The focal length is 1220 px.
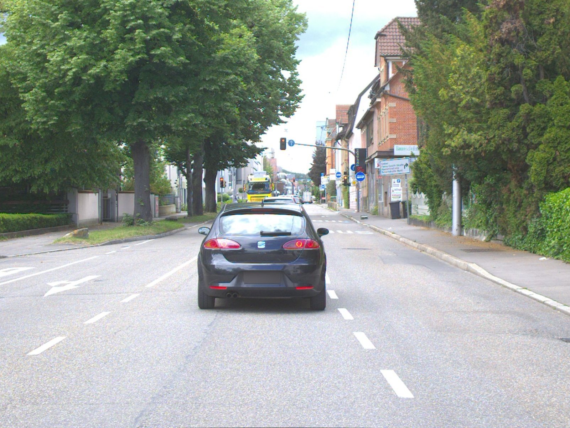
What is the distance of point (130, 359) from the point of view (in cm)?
1158

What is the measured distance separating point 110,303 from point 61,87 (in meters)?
32.6

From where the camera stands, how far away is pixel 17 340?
13.5m

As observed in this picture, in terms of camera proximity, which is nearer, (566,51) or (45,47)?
(566,51)

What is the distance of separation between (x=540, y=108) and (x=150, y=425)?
2086cm

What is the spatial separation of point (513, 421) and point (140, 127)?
137 feet

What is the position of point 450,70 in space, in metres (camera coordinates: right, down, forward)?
(4.13, -3.53, 30.40)

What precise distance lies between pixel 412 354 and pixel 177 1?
40.1 metres

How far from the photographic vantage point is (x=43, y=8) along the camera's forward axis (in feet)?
158

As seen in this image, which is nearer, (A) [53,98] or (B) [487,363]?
(B) [487,363]

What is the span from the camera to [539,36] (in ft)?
91.5

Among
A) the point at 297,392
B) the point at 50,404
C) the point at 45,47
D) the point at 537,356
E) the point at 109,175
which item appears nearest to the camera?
the point at 50,404

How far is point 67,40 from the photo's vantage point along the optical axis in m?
48.7

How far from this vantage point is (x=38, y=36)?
52.4 m

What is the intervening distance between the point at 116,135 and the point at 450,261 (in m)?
24.7

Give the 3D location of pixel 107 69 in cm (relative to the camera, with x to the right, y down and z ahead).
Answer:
(-693, -561, 4752)

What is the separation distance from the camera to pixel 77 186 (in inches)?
2215

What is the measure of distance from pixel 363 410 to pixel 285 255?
6724mm

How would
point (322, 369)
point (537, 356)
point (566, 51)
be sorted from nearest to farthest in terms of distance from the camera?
point (322, 369) < point (537, 356) < point (566, 51)

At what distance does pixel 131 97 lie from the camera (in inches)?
2095

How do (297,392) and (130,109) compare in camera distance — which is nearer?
(297,392)

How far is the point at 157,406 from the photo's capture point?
8.74 metres

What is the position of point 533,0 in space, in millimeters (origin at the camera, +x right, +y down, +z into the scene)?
(5548, -4735, 27309)
